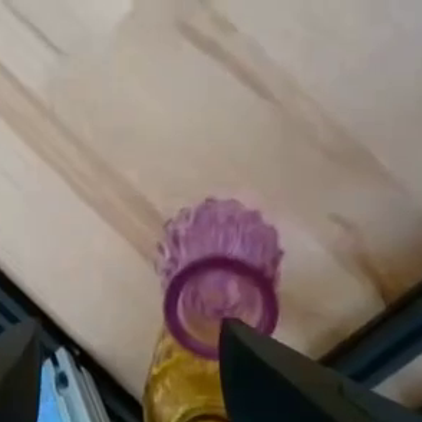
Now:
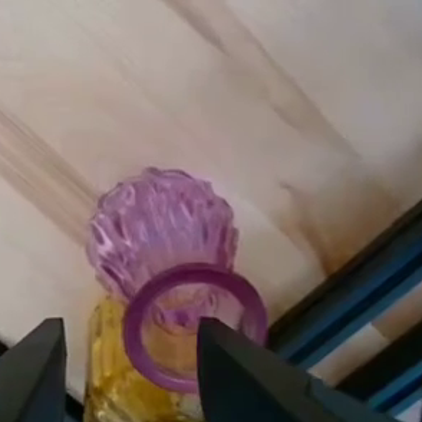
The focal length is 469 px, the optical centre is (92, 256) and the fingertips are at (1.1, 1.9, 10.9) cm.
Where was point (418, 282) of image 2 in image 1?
out of view
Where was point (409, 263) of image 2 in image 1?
out of view
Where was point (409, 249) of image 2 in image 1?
out of view
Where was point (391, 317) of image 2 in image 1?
out of view
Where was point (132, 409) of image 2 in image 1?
[181, 391]
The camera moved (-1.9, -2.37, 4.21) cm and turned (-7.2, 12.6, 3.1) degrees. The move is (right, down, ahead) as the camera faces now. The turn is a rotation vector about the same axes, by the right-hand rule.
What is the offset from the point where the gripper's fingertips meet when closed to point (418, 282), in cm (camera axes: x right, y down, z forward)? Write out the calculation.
Same point in image 1: out of view, so can't triangulate
Estimated depth ≈ 21.3 cm
Right of the camera ≈ 15.0 cm
Down from the camera ≈ 1.2 cm
From the fingertips = (right, down, depth) - fingertips = (15.0, 1.2, 21.3) - (1.1, 1.9, 10.9) = (13.9, -0.7, 10.4) cm
Would closing now pinch that exact spot? no
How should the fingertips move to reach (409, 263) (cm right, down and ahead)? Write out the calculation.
Same point in image 1: out of view, so can't triangulate
Estimated depth ≈ 21.1 cm
Right of the camera ≈ 14.5 cm
Down from the camera ≈ 0.3 cm
From the fingertips = (right, down, depth) - fingertips = (14.5, 0.3, 21.1) - (1.1, 1.9, 10.9) = (13.4, -1.6, 10.2) cm
Would closing now pinch that exact spot? no
